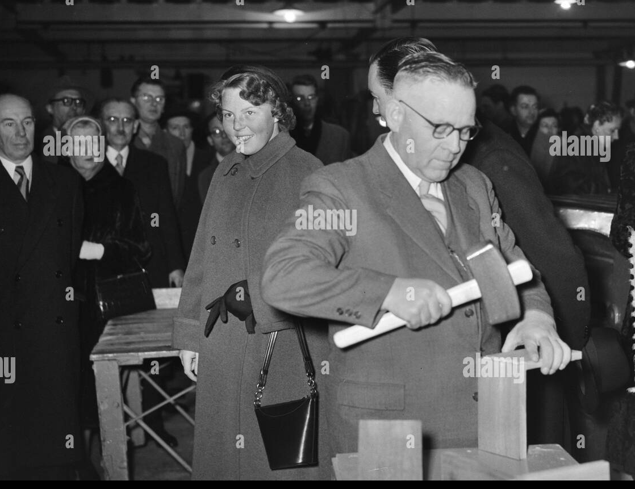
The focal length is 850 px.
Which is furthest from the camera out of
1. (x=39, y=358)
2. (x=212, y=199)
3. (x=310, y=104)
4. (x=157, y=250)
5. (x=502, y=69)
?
(x=502, y=69)

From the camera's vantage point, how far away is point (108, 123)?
183 inches

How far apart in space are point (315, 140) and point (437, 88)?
3636mm

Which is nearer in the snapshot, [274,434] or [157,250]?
[274,434]

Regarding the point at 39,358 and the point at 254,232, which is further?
the point at 39,358

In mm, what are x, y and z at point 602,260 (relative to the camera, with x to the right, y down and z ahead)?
(1170, 68, 3482)

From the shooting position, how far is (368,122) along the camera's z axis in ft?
39.0

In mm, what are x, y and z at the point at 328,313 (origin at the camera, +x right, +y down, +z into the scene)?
(21, 138, 1712)

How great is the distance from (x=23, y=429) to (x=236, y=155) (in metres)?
1.66

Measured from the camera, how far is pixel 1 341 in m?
3.54

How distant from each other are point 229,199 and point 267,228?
17 centimetres

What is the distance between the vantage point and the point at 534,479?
4.95ft

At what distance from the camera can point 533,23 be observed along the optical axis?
11323mm

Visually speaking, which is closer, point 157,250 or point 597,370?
point 597,370

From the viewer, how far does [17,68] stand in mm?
14387

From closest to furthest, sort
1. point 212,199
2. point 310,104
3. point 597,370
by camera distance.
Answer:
point 597,370
point 212,199
point 310,104

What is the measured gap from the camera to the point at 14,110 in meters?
3.58

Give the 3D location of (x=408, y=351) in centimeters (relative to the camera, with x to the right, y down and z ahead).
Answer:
(20, 24, 191)

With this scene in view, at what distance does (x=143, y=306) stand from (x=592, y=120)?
3.41 m

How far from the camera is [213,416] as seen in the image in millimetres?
2777

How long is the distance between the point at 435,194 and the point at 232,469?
1252mm

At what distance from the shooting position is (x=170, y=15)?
10409 millimetres

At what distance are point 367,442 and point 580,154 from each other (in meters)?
4.26
